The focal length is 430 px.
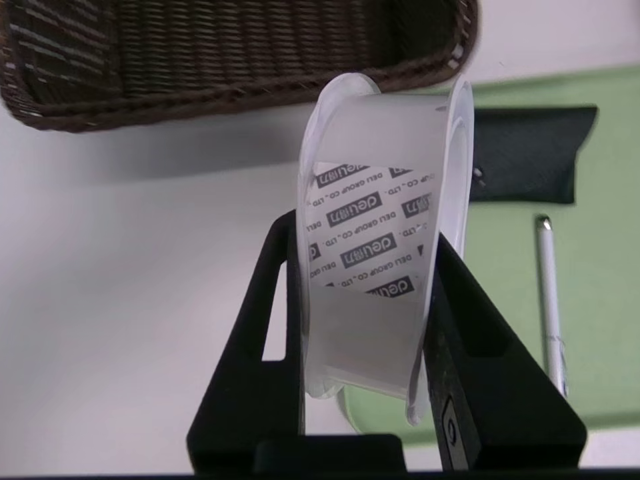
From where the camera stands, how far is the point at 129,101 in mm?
259

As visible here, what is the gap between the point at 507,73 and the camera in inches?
13.54

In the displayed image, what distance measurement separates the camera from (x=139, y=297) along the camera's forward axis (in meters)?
0.349

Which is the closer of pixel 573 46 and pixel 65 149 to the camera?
pixel 573 46

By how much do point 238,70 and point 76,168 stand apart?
0.161m

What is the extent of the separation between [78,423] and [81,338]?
0.067 m

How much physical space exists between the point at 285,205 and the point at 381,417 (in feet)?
0.588

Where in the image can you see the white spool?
[379,219]

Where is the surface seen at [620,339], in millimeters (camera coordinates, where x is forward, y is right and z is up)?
(316, 224, -74)

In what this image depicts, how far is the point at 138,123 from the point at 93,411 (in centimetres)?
23.3

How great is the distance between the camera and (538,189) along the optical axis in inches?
11.97

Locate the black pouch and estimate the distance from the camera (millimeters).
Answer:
[526,153], 298 millimeters

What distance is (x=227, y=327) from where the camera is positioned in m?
0.341

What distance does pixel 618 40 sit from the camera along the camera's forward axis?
1.117 ft

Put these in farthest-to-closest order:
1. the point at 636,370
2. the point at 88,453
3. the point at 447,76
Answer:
1. the point at 88,453
2. the point at 636,370
3. the point at 447,76

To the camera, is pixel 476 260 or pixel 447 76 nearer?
pixel 447 76

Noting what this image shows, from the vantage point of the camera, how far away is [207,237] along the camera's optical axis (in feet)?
1.147

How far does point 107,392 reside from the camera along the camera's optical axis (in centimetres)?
34.3

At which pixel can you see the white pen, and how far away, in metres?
(550, 300), 0.320 metres

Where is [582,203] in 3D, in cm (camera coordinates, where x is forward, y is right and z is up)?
(32.8, 20.2, 2.8)
